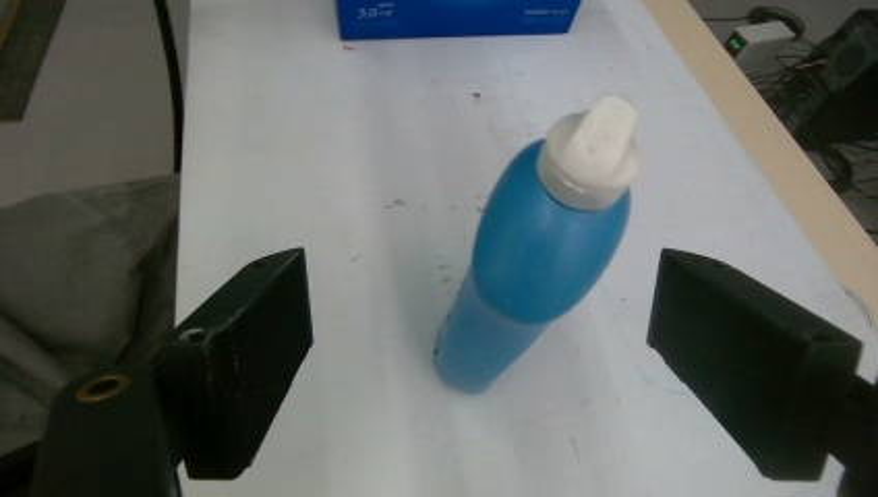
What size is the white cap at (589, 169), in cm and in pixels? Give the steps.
True span: about 3.2 cm
Opposite edges: (589, 112), (589, 210)
Apparent span = 210 - 112 = 98 px
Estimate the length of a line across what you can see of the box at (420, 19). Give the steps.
True span: about 24.2 cm
Opposite edges: (338, 19), (572, 19)
Apparent span = 572 - 338 = 234 px
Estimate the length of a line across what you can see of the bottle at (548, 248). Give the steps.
True span: about 4.7 cm
Opposite edges: (483, 216), (598, 273)
Apparent span = sqrt((598 - 483)^2 + (273 - 216)^2) = 128 px
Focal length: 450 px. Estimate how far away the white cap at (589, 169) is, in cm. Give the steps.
Depth = focal length * true span / apparent span = 450 * 3.2 / 98 = 14.7 cm
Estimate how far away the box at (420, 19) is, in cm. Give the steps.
Depth = focal length * true span / apparent span = 450 * 24.2 / 234 = 46.5 cm
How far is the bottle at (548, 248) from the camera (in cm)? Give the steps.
Depth = focal length * true span / apparent span = 450 * 4.7 / 128 = 16.5 cm
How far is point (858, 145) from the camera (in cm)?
141.2
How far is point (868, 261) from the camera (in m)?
0.406
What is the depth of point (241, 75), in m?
0.407
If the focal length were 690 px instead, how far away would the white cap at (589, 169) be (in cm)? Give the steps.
Depth = focal length * true span / apparent span = 690 * 3.2 / 98 = 22.5 cm
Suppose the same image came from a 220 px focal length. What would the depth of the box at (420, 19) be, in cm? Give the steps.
Depth = focal length * true span / apparent span = 220 * 24.2 / 234 = 22.8 cm
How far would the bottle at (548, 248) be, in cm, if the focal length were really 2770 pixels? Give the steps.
Depth = focal length * true span / apparent span = 2770 * 4.7 / 128 = 101.7 cm
